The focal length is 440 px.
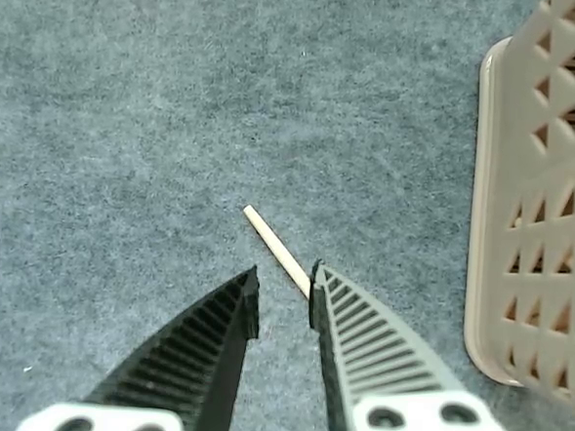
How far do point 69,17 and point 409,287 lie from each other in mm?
197

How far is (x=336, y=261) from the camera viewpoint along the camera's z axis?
0.184m

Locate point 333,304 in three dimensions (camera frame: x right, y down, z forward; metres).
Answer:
(0.011, 0.022, 0.106)

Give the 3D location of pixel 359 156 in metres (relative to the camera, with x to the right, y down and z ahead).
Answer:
(0.031, -0.025, 0.189)

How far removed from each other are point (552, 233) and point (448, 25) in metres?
0.112

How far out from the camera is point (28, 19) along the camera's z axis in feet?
0.681

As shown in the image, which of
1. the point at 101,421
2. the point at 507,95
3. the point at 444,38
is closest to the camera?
the point at 101,421

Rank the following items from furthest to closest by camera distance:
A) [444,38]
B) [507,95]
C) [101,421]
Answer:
[444,38] > [507,95] > [101,421]

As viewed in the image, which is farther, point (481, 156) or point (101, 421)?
point (481, 156)

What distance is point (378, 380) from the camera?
0.263 ft

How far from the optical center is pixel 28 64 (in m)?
0.205

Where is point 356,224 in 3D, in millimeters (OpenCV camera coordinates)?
(29, 4, 185)

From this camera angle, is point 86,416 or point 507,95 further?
point 507,95

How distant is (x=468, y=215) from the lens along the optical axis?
183 millimetres

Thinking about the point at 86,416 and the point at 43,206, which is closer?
the point at 86,416

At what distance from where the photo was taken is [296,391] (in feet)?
0.583

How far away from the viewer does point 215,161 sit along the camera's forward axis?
193 mm

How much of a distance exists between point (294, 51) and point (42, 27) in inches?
4.71

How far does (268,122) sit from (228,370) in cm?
12.0

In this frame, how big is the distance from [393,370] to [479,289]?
0.104 meters

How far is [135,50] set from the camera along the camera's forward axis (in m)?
0.202

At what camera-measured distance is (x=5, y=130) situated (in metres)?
0.201

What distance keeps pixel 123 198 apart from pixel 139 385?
125 millimetres
